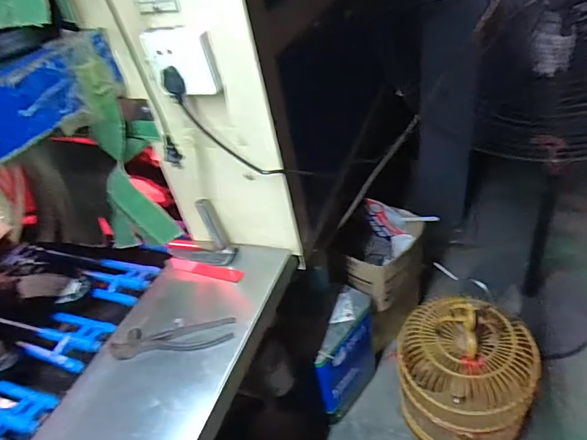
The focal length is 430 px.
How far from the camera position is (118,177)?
76.7 centimetres

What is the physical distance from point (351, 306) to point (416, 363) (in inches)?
8.70

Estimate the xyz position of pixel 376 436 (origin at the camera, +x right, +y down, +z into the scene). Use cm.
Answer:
(24.5, 63.6, 124.0)

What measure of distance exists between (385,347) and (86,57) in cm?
115.4

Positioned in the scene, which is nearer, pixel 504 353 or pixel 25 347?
pixel 25 347

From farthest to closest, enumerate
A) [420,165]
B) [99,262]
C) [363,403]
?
[420,165]
[363,403]
[99,262]

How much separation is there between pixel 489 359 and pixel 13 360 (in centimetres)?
96.3

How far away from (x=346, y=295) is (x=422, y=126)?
2.243 feet

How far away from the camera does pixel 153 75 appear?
2.025ft

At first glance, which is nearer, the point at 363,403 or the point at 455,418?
the point at 455,418

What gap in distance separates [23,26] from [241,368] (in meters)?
0.586

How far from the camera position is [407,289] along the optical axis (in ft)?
4.467

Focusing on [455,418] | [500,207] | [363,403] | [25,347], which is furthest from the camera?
[500,207]

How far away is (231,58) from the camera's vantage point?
59.1cm

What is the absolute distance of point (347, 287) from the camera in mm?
1204

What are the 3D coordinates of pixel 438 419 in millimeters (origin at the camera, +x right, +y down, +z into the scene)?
(357, 489, 1028)

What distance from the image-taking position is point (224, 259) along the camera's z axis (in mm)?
809

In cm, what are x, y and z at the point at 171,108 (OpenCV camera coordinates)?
(-18.4, -17.0, 66.4)

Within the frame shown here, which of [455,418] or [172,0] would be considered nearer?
[172,0]

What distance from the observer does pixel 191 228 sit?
853mm

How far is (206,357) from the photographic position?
0.668 metres

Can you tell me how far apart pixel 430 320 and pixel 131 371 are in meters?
0.714

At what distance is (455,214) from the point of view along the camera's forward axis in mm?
1622
